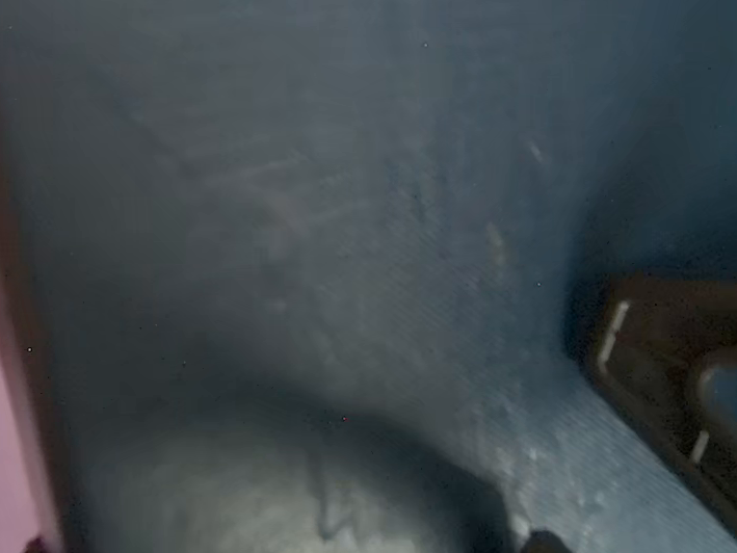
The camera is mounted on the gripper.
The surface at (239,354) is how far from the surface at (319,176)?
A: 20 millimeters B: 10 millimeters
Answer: A
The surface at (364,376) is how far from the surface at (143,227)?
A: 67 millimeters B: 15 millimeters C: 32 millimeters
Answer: C
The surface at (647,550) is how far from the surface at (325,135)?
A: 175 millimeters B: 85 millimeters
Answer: B
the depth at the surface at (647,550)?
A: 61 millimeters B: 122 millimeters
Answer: B
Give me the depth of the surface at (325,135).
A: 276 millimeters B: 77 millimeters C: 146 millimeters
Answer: B
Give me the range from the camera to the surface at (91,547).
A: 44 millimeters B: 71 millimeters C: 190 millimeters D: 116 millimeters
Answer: B
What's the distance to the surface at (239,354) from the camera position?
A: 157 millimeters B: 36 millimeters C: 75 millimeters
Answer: C
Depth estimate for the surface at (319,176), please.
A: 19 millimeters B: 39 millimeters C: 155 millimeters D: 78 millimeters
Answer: D
